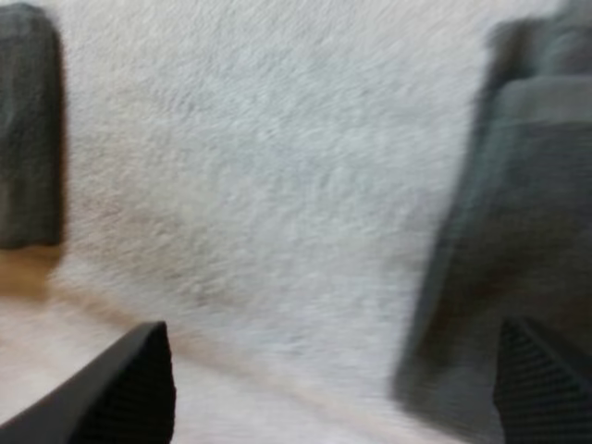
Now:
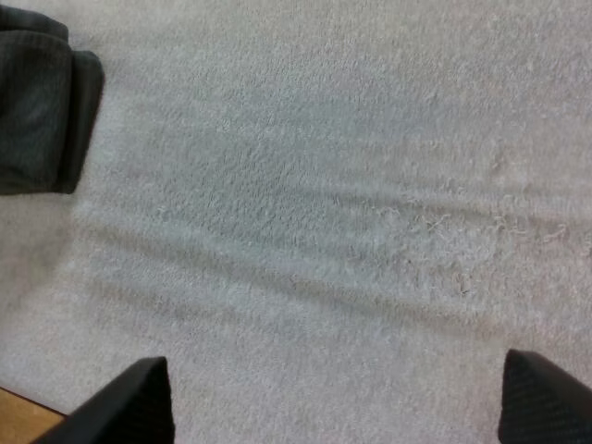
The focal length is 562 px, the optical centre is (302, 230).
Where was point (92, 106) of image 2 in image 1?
[62, 142]
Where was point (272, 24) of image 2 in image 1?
out of view
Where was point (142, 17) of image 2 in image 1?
out of view
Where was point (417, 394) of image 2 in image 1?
out of view
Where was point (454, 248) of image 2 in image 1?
out of view
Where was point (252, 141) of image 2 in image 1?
[349, 218]
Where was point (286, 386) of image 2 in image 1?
out of view
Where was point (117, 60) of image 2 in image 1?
[83, 56]
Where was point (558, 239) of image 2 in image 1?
out of view
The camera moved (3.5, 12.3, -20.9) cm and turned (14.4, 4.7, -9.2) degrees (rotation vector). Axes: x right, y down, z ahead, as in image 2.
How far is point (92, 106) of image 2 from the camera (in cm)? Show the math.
In image 1: (62, 142)
Lens distortion: small
With the camera's turn undone = (62, 142) rotated by (-14.4, -4.7, 9.2) degrees = (16, 241)
Disparity in y = 241 - 106 = 135 px
Pixels from centre = 241 - 230 = 11 px
Depth = (focal length × move down - pixels from centre × move ahead) / disparity = (562 × 12.3 - 11 × (-20.9)) / 135 = (6912.6 - (-229.9)) / 135 = 7142.5 / 135 = 52.9 cm
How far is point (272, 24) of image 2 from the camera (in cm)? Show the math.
In image 1: out of view, so can't triangulate
Estimated depth ≈ 45.6 cm
